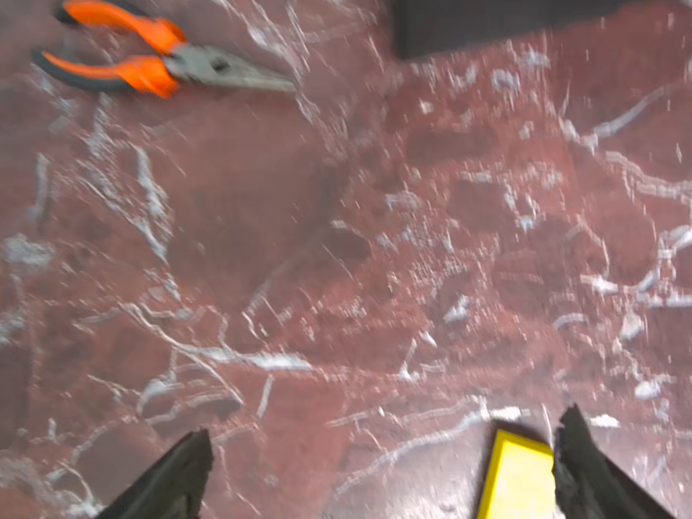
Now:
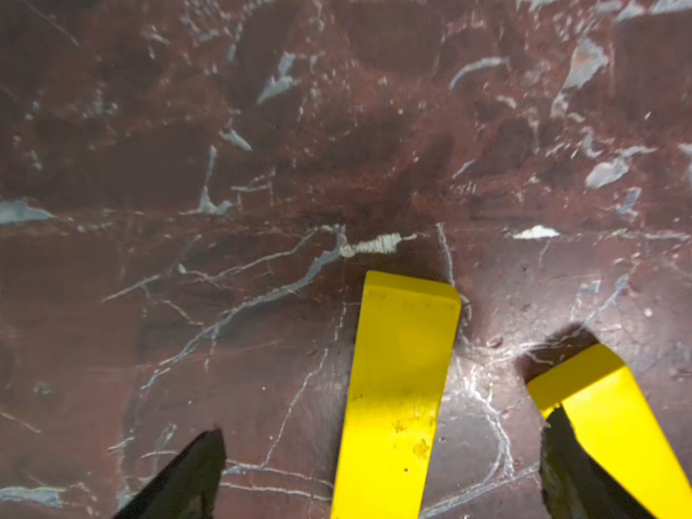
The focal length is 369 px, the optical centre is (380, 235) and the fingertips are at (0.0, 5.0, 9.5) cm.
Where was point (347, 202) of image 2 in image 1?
[488, 384]
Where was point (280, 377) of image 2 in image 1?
[432, 497]
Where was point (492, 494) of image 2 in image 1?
out of view
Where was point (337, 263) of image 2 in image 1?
[478, 421]
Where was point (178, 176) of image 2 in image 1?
[390, 354]
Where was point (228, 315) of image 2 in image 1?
[404, 445]
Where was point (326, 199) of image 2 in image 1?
[476, 380]
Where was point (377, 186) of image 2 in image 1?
[508, 377]
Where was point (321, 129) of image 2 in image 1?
[478, 339]
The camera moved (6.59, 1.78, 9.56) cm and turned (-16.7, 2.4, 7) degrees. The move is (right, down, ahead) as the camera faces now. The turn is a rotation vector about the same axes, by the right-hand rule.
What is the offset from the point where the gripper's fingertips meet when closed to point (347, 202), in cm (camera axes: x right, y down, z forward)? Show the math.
Same point in image 1: (488, 384)
Lens distortion: small
Corrected for the turn = (488, 384) rotated by (16.7, -2.4, -7) degrees = (475, 256)
Parallax in x = 475 - 347 = 128 px
Pixels from centre = 475 - 380 = 95 px
Depth = (focal length * move right - pixels from centre * move ahead) / parallax = (369 * 6.59 - 95 * 9.56) / 128 = (2431.71 - 908.2) / 128 = 1523.51 / 128 = 11.9 cm
Right of the camera = (x - centre x) * depth / focal length = (347 - 380) * 11.9 / 369 = -1.1 cm
Down from the camera = (y - centre y) * depth / focal length = (202 - 235) * 11.9 / 369 = -1.1 cm
Offset = (right, down, depth) - fingertips = (-1.1, -1.1, 11.9) - (0.0, 5.0, 9.5) = (-1.1, -6.1, 2.4) cm
If I closed now, would that point be between the fingertips? no
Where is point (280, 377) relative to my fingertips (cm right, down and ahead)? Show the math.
Same point in image 1: (432, 497)
Lens distortion: small
Corrected for the turn = (432, 497) rotated by (16.7, -2.4, -7) degrees = (431, 353)
Parallax in x = 431 - 280 = 151 px
Pixels from centre = 431 - 380 = 51 px
Depth = (focal length * move right - pixels from centre * move ahead) / parallax = (369 * 6.59 - 51 * 9.56) / 151 = (2431.71 - 487.56) / 151 = 1944.15 / 151 = 12.9 cm
Right of the camera ≈ -3.5 cm
Down from the camera ≈ 4.6 cm
Offset = (right, down, depth) - fingertips = (-3.5, 4.6, 12.9) - (0.0, 5.0, 9.5) = (-3.5, -0.4, 3.4) cm
If I closed now, would that point be between the fingertips? no
